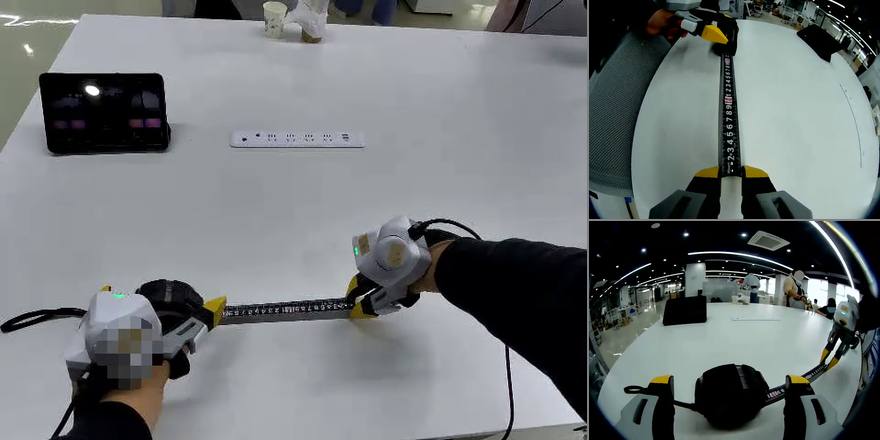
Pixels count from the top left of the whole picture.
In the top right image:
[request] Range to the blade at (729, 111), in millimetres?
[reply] Around 147 mm.
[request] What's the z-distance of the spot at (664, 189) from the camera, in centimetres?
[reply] 9.6 cm, roughly.
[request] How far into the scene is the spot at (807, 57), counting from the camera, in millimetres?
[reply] That's 253 mm.
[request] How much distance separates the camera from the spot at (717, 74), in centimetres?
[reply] About 19.7 cm from the camera.
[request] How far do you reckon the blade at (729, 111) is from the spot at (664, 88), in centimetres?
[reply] 14.7 cm or so.
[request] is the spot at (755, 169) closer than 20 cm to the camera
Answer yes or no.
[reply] yes
